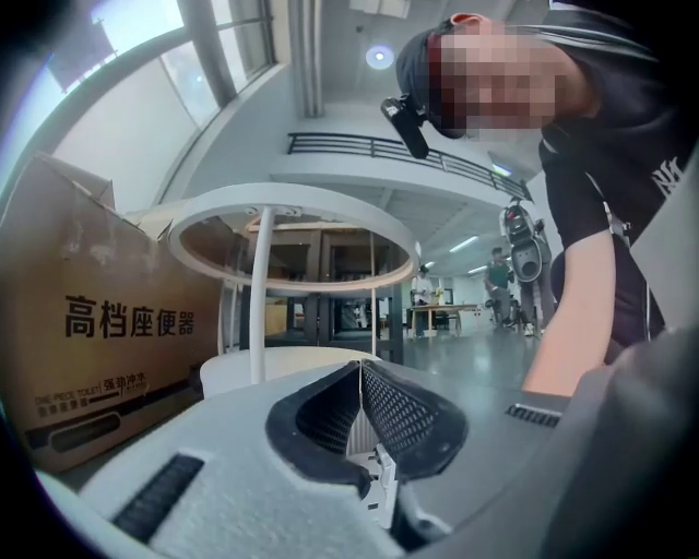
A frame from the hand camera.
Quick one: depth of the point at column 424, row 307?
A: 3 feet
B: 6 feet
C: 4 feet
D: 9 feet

D

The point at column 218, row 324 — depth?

2 feet

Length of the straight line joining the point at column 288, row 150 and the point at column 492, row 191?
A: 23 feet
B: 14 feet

B

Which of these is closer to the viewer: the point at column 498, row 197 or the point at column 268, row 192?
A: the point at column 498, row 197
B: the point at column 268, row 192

B

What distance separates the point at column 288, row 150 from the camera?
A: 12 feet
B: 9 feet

B

